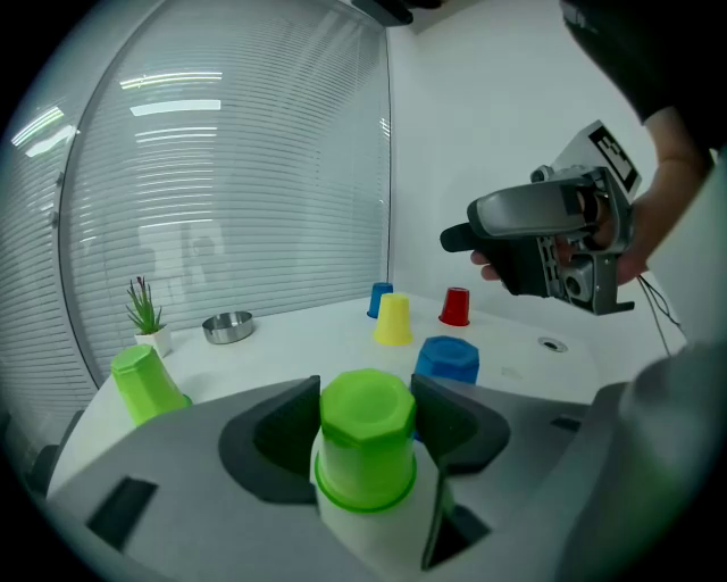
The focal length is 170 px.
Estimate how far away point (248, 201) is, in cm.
36.4
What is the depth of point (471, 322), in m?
0.372
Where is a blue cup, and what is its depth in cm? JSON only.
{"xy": [379, 288], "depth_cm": 38.8}
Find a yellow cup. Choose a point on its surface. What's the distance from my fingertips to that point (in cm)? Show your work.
Where the fingertips would meet: pixel (375, 369), depth: about 11.0 cm
Yellow cup: pixel (392, 330), depth: about 28.0 cm
Ahead = object depth - fingertip depth = 28.0 - 11.0 = 17.0 cm
Right of the fingertips: about 4.0 cm
Down from the fingertips: about 1.3 cm
Total distance = sqrt(ahead^2 + right^2 + down^2) = sqrt(17.0^2 + 4.0^2 + 1.3^2) = 17.5 cm
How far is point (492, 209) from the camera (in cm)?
7.8
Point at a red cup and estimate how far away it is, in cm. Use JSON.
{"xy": [456, 312], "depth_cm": 35.0}
